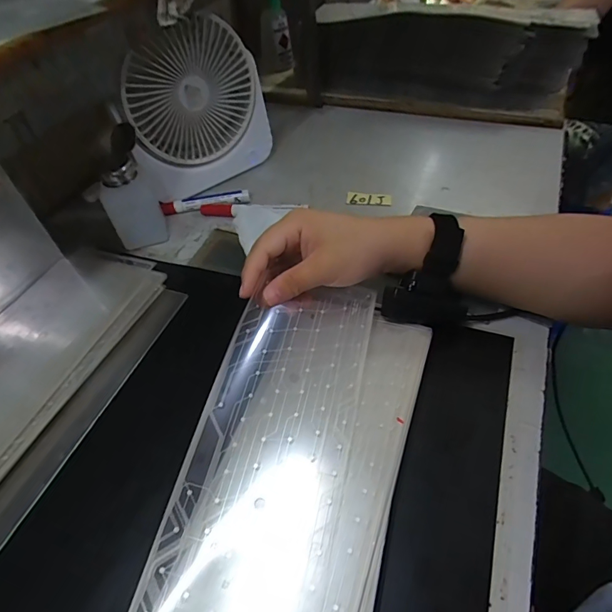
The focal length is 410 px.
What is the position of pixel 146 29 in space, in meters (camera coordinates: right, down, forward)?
(-0.130, -0.226, 0.336)

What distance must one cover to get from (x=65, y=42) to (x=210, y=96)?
24.1 centimetres

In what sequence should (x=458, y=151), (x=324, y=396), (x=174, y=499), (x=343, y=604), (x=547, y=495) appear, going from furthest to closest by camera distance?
(x=458, y=151) > (x=547, y=495) > (x=324, y=396) > (x=174, y=499) > (x=343, y=604)

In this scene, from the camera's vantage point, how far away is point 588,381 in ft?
3.67

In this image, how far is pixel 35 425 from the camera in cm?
34.3

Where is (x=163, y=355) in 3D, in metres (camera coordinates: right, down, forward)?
(-0.140, 0.049, 0.402)

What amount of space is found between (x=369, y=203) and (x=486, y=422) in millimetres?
310

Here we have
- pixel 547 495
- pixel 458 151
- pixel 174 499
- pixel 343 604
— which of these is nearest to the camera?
pixel 343 604

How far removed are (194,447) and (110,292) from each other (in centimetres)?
22.0

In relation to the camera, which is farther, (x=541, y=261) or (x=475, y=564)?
(x=541, y=261)

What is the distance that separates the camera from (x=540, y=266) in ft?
1.15

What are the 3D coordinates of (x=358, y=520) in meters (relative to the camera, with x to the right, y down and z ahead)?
(0.034, 0.140, 0.269)

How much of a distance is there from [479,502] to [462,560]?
1.59 inches

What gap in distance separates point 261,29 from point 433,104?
1.202 ft

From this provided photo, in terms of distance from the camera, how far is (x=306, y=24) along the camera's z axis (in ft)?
2.01

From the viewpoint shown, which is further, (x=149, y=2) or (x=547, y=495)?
(x=547, y=495)

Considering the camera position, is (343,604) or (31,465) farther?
(31,465)

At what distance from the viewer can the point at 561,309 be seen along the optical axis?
365 mm

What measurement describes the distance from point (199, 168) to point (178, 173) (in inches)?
1.13

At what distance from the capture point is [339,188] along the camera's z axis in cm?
57.2

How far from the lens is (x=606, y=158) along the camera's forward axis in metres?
1.07

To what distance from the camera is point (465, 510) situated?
11.16 inches

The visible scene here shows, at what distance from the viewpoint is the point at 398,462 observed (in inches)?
11.50
